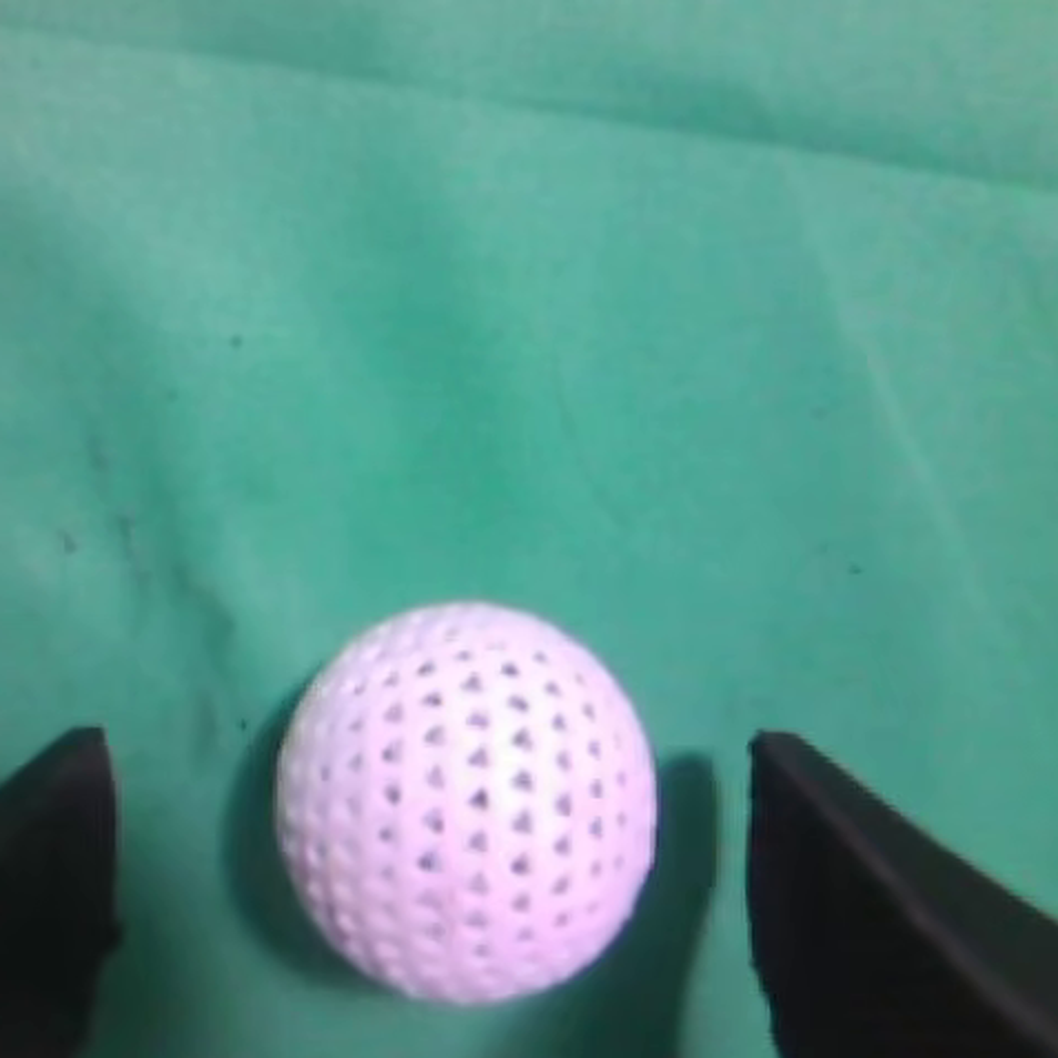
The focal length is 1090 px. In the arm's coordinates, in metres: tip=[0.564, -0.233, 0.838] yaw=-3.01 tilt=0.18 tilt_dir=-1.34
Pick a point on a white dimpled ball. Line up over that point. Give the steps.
White dimpled ball: at (466, 801)
Spot straight below the gripper: (422, 720)
Error right in the picture ~ 0.004 m
Error up in the picture ~ 0.001 m
Picture right, in the arm's axes = (cos(yaw), sin(yaw)) = (cos(-3.01), sin(-3.01)) = (-0.991, -0.131)
Picture up, in the arm's axes = (-sin(yaw), cos(yaw)) = (0.131, -0.991)
Move = error right * picture right + error up * picture up = 0.004 * (-0.991, -0.131) + 0.001 * (0.131, -0.991) = (-0.004, -0.002) m
Target = tip + move = (0.564, -0.233) + (-0.004, -0.002) = (0.560, -0.235) m
Distance to move = sqrt((-0.004)**2 + (-0.002)**2) = 0.004 m
Lined up to begin with (within 0.02 m)? 0.004 < 0.02, so yes
